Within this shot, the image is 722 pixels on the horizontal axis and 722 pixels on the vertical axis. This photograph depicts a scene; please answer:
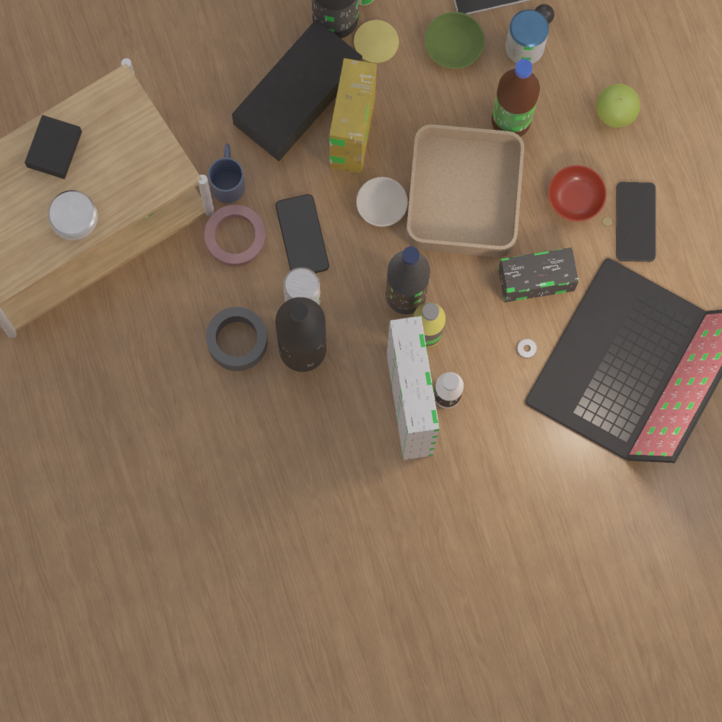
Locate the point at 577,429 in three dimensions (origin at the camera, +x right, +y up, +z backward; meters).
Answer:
(0.398, -0.126, -4.055)

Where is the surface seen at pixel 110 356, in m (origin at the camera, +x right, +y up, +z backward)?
(-0.464, 0.009, -4.088)

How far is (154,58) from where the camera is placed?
420.3cm

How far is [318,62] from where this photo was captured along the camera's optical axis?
13.565 ft

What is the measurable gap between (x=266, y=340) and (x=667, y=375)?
74.1cm

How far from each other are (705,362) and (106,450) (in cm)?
110.0

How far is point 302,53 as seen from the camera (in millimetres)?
4138

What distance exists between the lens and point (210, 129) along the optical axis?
4176 millimetres

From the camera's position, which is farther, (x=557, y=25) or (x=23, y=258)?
(x=557, y=25)

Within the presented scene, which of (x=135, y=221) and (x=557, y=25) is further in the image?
(x=557, y=25)

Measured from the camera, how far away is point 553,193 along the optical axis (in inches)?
163.02

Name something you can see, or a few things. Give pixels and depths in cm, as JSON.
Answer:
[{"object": "gear", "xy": [524, 344], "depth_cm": 409.1}, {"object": "bottle", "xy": [301, 333], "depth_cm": 383.2}]

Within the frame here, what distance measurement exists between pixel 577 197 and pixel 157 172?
0.801 m

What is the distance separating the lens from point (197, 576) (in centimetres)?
400.8

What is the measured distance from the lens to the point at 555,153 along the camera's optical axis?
13.689 ft

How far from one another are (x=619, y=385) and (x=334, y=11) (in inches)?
34.08

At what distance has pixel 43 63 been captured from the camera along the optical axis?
4.200 metres
